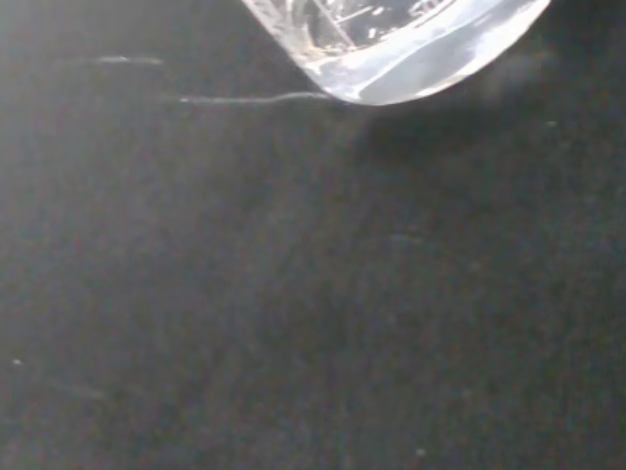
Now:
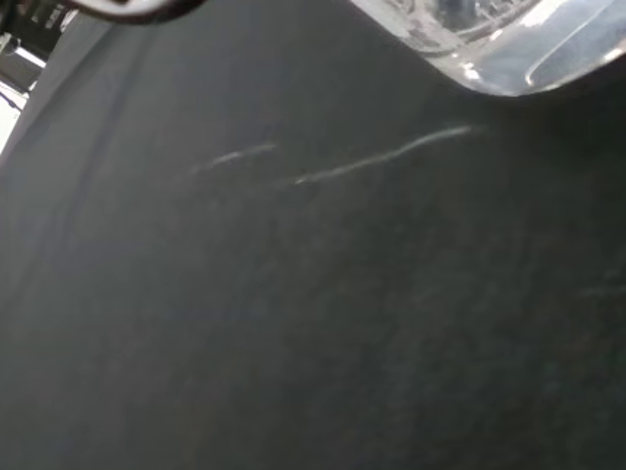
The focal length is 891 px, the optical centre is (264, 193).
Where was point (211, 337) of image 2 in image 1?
[85, 215]
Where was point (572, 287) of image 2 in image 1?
[381, 232]
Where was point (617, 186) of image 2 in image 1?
[425, 169]
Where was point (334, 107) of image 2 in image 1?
[220, 43]
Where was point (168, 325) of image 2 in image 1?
[43, 197]
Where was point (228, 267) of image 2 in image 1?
[107, 159]
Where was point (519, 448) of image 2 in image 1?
[326, 333]
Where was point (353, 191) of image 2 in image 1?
[228, 121]
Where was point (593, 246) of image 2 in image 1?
[400, 207]
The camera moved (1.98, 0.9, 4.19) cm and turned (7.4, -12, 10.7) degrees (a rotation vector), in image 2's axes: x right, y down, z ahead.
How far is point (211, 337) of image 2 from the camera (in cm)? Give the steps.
Match in image 1: (85, 215)
Lens distortion: small
Corrected for the turn = (85, 215) rotated by (-7.4, 12, -10.7) degrees = (290, 345)
Disparity in x = 290 - 211 = 79 px
Pixels from centre = 290 - 264 = 26 px
Depth = (focal length * move right - pixels from centre * move ahead) / disparity = (891 * 1.98 - 26 * 4.19) / 79 = (1764.18 - 108.94) / 79 = 1655.24 / 79 = 21.0 cm
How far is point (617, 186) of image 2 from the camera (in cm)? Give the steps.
Match in image 1: (425, 169)
Lens distortion: small
Corrected for the turn = (425, 169) rotated by (-7.4, 12, -10.7) degrees = (631, 236)
Disparity in y = 236 - 186 = 50 px
Pixels from centre = 236 - 193 = 43 px
Depth = (focal length * move down - pixels from centre * move ahead) / disparity = (891 * 0.9 - 43 * 4.19) / 50 = (801.9 - 180.17) / 50 = 621.73 / 50 = 12.4 cm
